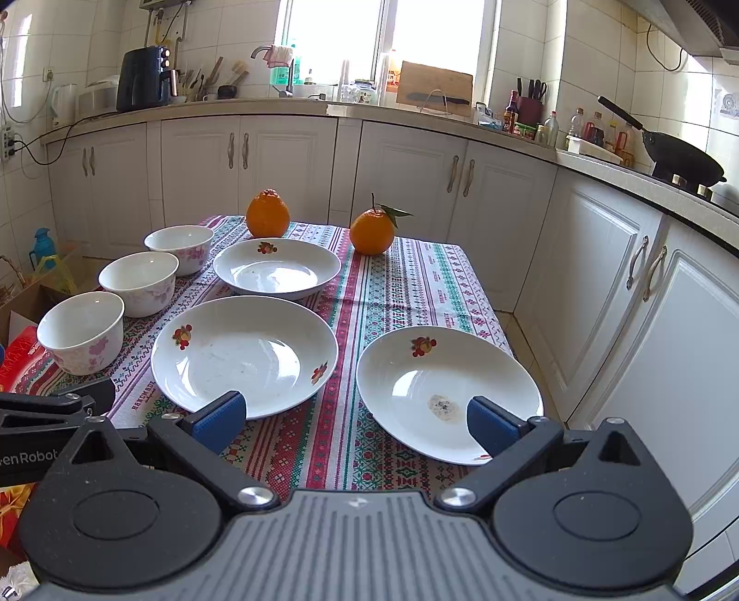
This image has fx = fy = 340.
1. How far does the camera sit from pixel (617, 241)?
71.9 cm
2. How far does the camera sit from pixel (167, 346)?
30.5 cm
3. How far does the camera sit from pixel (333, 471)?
24.5 cm
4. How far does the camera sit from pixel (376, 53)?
134.9 cm
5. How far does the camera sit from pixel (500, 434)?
9.9 cm
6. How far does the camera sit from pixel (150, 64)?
95.7 cm
